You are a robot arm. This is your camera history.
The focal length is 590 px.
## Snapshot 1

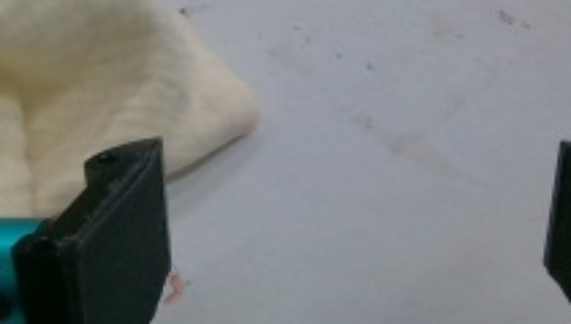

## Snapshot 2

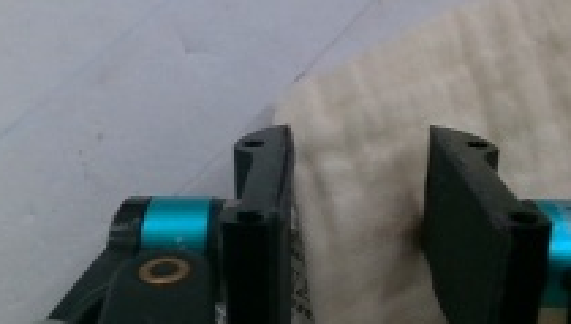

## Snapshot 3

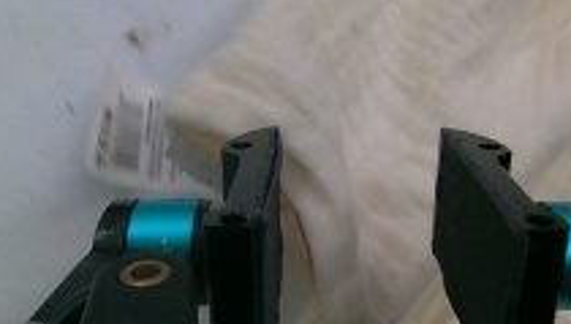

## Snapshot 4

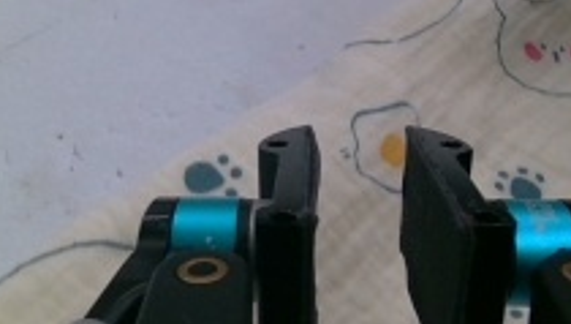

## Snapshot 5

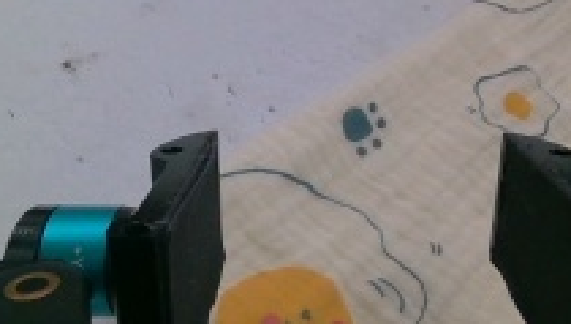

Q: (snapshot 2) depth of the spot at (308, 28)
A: The camera sees the spot at (308, 28) at a depth of 14.0 centimetres.
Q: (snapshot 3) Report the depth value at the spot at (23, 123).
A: The spot at (23, 123) sits 15.1 centimetres from the camera.
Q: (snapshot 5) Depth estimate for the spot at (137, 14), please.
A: The distance between the lens and the spot at (137, 14) is 23.1 centimetres.
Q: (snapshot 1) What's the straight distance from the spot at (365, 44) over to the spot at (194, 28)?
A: The distance from the spot at (365, 44) to the spot at (194, 28) is 7.5 centimetres.
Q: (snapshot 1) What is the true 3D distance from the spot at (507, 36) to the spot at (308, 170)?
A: The direct distance between the spot at (507, 36) and the spot at (308, 170) works out to 11.8 centimetres.
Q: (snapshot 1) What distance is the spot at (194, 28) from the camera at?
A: The estimated depth of the spot at (194, 28) from the camera is 25.9 centimetres.
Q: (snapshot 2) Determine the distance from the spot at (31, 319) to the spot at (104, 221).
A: Straight-line distance, the spot at (31, 319) to the spot at (104, 221): 2.1 centimetres.
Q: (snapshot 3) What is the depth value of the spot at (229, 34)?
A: From the lens, the spot at (229, 34) is about 17.1 centimetres away.
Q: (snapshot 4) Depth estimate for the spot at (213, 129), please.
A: From where the picture was taken, the spot at (213, 129) is about 20.0 centimetres away.
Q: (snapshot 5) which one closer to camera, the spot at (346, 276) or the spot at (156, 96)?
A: Between the spot at (156, 96) and the spot at (346, 276), the nearer to the camera turns out to be the spot at (346, 276).
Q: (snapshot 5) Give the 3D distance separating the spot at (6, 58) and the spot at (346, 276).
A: The actual distance between the spot at (6, 58) and the spot at (346, 276) is close to 14.4 centimetres.
